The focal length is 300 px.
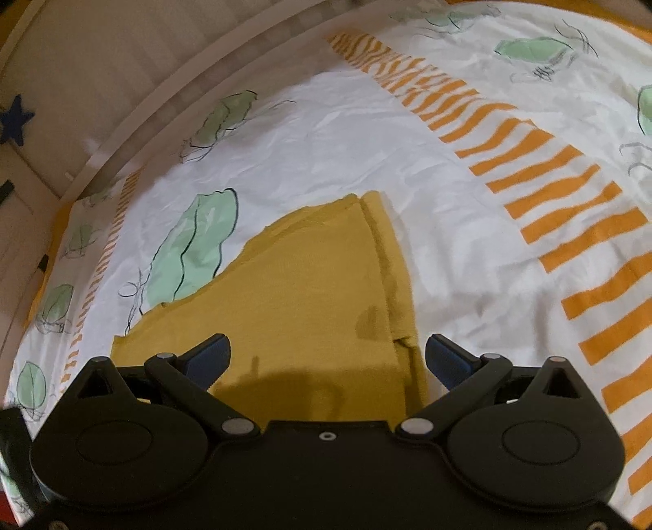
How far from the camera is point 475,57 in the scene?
1.212 feet

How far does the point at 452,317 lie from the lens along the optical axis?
18.1cm

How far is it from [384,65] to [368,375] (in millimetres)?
572

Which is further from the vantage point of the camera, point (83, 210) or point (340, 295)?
point (83, 210)

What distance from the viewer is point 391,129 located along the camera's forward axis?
34.0 cm

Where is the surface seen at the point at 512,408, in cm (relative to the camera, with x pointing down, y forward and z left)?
(3.2, 5.6, -4.3)

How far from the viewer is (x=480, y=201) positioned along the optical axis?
21.7cm

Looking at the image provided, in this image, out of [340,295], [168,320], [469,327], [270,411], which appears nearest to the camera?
[469,327]

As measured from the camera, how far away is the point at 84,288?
685 mm

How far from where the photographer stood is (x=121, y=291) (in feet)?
1.717

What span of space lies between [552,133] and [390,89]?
28.8cm

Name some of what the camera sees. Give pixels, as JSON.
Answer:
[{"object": "blue star", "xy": [14, 120]}]

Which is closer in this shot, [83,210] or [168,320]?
[168,320]

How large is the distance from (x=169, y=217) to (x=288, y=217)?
1.313 ft

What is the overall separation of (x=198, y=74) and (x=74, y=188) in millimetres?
767

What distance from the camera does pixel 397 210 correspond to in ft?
0.850

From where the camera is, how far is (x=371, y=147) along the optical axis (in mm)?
339

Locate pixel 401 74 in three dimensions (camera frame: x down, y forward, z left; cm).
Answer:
(-33.3, 43.5, -12.5)
